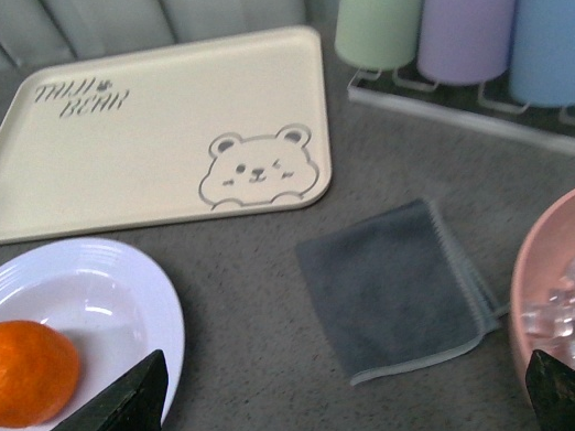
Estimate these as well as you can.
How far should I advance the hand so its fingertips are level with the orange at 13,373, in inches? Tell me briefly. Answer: The gripper's remaining advance to be level with the orange at 13,373 is 5.2 inches.
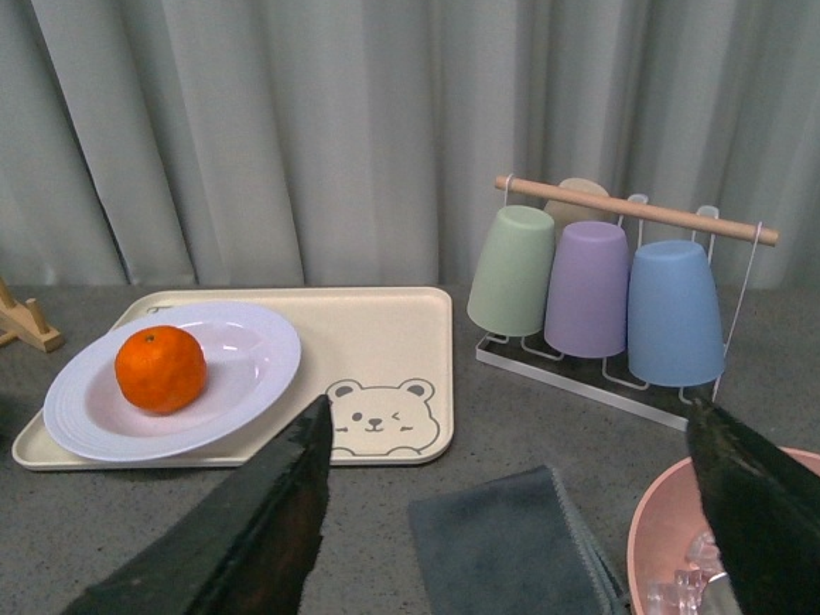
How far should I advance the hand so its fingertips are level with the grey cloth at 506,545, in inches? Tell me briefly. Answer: The gripper's remaining advance to be level with the grey cloth at 506,545 is 6.9 inches.
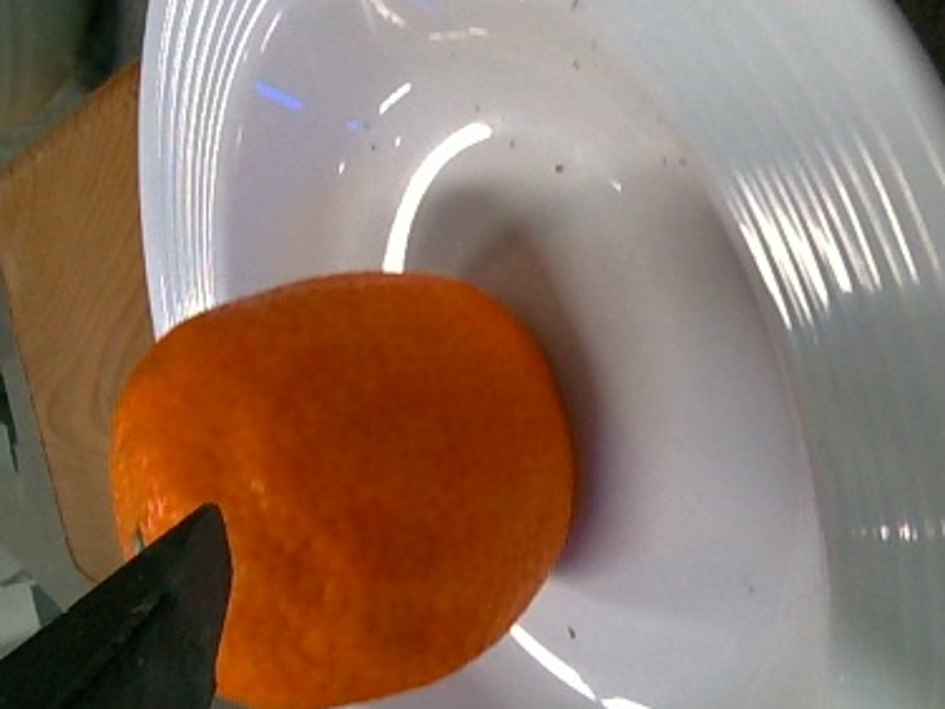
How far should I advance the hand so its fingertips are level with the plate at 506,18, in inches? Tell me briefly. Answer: The gripper's remaining advance to be level with the plate at 506,18 is 2.8 inches.
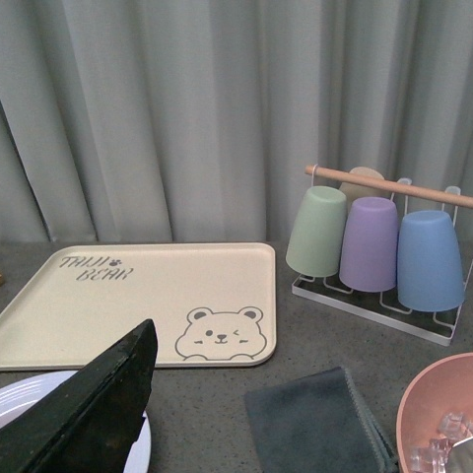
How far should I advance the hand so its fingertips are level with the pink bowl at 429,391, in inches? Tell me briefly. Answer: The gripper's remaining advance to be level with the pink bowl at 429,391 is 6.3 inches.
